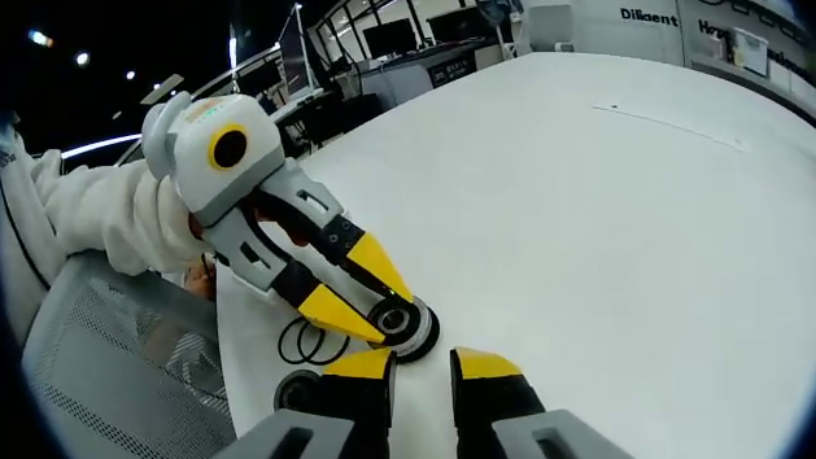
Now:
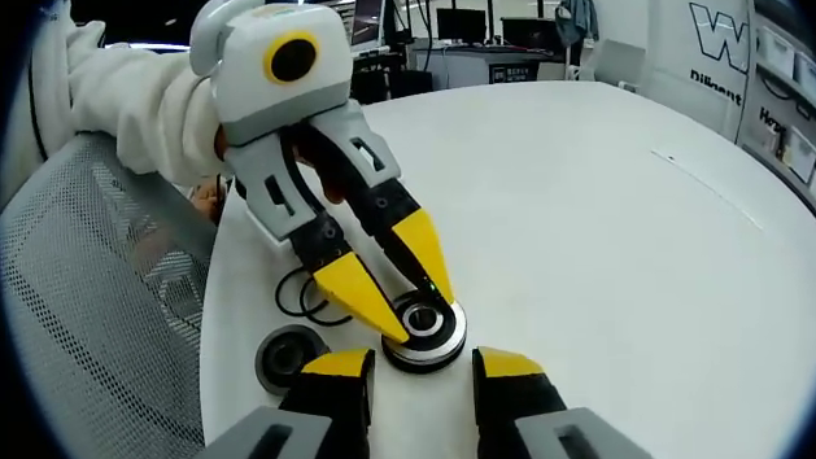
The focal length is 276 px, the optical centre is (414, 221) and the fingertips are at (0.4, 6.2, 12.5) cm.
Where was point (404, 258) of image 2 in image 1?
[365, 277]
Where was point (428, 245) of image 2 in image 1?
[380, 261]
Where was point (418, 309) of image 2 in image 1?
[388, 313]
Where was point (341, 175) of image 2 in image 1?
[299, 223]
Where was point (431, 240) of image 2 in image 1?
[381, 256]
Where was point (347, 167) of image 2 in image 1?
[300, 217]
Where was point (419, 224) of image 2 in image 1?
[368, 246]
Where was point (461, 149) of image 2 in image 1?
[408, 169]
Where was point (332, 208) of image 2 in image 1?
[301, 251]
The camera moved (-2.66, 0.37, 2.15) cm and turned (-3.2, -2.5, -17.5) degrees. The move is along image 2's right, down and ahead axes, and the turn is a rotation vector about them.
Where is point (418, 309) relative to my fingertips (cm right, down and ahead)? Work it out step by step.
In image 1: (388, 313)
Lens distortion: too large to triangulate
Depth by eye: about 13.1 cm
Right of the camera = (x - centre x) * depth / focal length = (418 - 414) * 13.1 / 276 = 0.2 cm
Down from the camera = (y - centre y) * depth / focal length = (309 - 221) * 13.1 / 276 = 4.2 cm
From the fingertips = (right, down, depth) - fingertips = (0.2, 4.2, 13.1) - (0.4, 6.2, 12.5) = (-0.2, -2.0, 0.6) cm
Is that point where the fingertips would close? no
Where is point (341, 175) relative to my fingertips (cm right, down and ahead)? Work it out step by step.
In image 1: (299, 223)
Lens distortion: too large to triangulate
Depth by eye: about 14.7 cm
Right of the camera = (x - centre x) * depth / focal length = (341 - 414) * 14.7 / 276 = -3.9 cm
Down from the camera = (y - centre y) * depth / focal length = (175 - 221) * 14.7 / 276 = -2.4 cm
From the fingertips = (right, down, depth) - fingertips = (-3.9, -2.4, 14.7) - (0.4, 6.2, 12.5) = (-4.3, -8.6, 2.2) cm
Is that point where the fingertips would close? no
